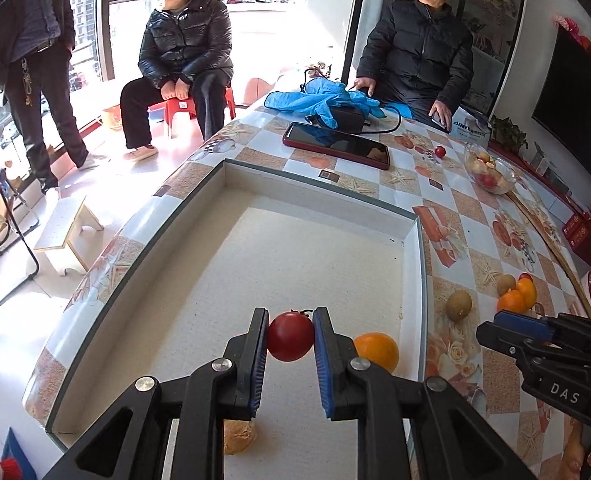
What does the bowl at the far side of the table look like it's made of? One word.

Glass

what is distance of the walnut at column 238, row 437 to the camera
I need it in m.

Around 0.103m.

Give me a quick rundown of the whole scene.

A black gripper is holding a small red tomato above a shallow white tray on a table with a patterned cover. Fruit, a phone, a bowl and a blue cloth or bag are spread around the tray. People in dark clothes are near the table in a bright room with large windows.

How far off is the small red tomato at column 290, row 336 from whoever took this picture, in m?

Roughly 0.105m.

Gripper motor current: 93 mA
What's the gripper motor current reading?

93 mA

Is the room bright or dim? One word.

Bright

